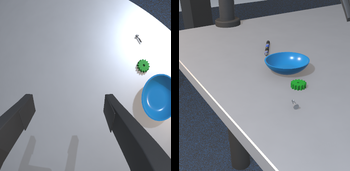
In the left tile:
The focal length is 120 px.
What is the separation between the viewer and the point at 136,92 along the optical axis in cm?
23.2

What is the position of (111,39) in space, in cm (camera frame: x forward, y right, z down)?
(25.6, 6.5, -10.9)

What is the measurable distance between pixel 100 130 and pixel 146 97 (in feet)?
0.394

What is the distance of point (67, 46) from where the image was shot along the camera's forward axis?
27.2 cm

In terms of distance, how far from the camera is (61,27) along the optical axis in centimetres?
28.3

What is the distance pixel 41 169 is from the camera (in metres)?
0.239

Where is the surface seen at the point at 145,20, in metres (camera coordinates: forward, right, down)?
(0.247, 0.169, -0.170)

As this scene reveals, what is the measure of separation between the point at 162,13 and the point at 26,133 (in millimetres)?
1513

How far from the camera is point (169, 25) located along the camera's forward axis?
877mm

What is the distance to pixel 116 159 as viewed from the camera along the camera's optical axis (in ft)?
0.715

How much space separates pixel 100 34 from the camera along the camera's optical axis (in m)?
0.262

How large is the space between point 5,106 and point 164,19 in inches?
57.49

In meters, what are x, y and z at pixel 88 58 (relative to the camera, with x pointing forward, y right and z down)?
(0.259, 0.008, -0.063)

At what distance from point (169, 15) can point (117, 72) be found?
1320 millimetres

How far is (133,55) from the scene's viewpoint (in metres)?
0.243

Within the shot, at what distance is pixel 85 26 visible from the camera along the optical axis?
27.2 cm
